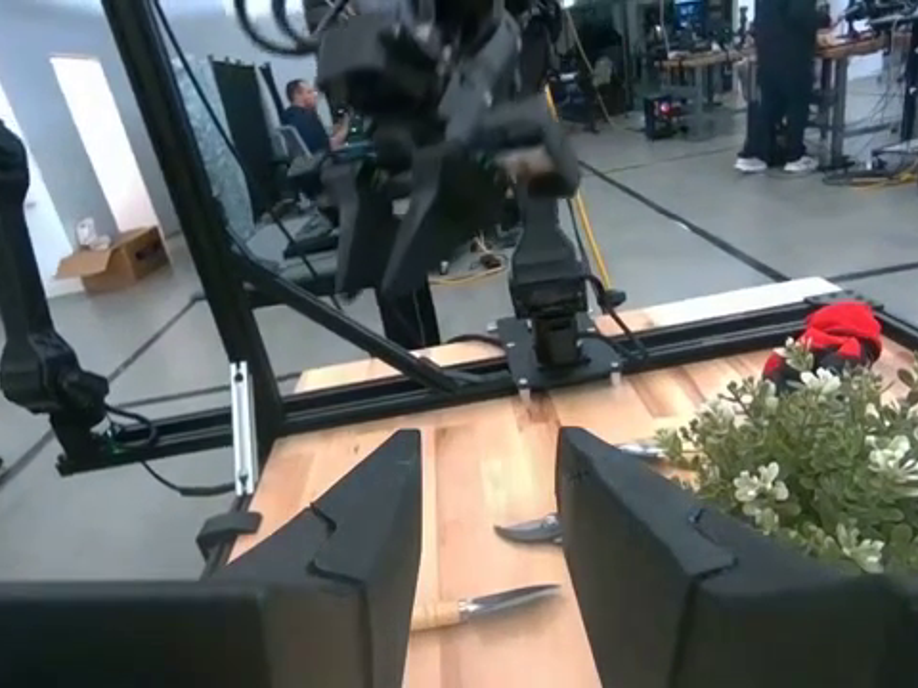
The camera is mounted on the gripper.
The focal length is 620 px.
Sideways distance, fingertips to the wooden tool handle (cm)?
About 0.9 cm left, I think.
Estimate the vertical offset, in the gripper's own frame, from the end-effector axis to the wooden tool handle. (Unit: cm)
29.2 cm down relative to the gripper axis.
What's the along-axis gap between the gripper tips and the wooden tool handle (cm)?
Approx. 26.6 cm.
